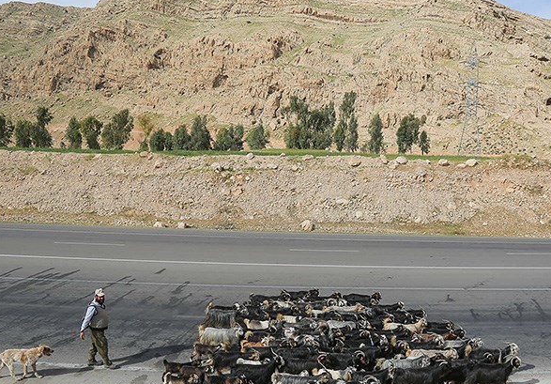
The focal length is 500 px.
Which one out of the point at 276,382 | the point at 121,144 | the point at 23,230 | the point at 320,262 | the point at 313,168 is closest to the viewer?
the point at 276,382

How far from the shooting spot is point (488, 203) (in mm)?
34565

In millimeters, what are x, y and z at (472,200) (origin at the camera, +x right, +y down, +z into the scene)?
(14021, 593, 34832)

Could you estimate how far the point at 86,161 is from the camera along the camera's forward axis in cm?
4229

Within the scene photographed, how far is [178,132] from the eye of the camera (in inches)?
2861

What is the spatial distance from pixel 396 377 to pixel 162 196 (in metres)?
29.8

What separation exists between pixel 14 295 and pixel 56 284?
1.58 m

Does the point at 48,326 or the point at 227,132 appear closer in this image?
the point at 48,326

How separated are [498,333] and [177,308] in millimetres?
9440

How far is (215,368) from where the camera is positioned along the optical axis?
10300 mm

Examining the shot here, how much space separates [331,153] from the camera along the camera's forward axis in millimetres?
41540

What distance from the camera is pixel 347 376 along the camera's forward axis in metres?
9.66

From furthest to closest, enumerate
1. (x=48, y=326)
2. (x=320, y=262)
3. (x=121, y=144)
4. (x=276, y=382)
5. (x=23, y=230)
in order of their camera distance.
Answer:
1. (x=121, y=144)
2. (x=23, y=230)
3. (x=320, y=262)
4. (x=48, y=326)
5. (x=276, y=382)

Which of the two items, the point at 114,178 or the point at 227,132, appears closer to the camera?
the point at 114,178

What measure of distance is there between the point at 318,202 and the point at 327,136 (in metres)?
31.8

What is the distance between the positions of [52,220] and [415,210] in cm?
2486

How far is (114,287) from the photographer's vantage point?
17.9 meters

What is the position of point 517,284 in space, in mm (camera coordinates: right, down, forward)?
(9156, 3509, 18283)

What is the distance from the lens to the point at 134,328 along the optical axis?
13841 mm

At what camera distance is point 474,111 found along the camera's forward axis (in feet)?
234

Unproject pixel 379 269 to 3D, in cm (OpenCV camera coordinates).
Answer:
(440, 329, 2082)

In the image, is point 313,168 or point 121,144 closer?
point 313,168

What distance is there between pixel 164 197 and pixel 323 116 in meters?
34.8
